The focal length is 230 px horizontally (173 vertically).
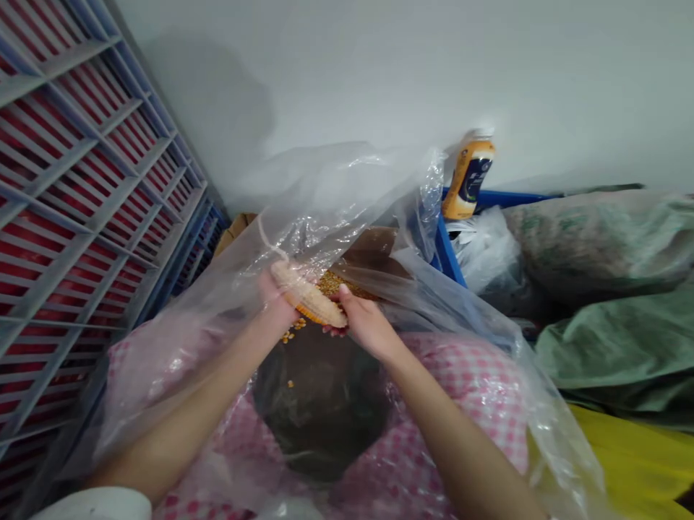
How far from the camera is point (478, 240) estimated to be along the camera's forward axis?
0.51 m

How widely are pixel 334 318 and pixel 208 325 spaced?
5.78 inches

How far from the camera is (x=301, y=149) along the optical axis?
470 millimetres

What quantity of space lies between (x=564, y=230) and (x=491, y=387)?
0.40m

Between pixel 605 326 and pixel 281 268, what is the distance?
458 millimetres

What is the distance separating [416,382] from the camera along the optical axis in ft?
0.77

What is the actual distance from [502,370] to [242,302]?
314 millimetres

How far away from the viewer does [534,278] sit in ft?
1.72

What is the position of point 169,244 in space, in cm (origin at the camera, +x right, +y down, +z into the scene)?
(-29.5, -3.4, 35.5)

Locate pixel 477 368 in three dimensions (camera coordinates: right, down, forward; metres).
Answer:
(0.148, 0.166, 0.274)

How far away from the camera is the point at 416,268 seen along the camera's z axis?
415mm

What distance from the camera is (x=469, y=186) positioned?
0.47m

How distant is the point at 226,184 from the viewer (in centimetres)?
55.9

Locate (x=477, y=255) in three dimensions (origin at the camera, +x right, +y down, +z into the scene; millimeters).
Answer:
(269, -12, 495)

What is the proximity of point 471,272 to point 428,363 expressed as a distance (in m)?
0.27

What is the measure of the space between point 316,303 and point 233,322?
10.4 cm

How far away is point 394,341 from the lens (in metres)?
0.25

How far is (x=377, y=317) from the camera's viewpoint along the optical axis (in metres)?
0.26
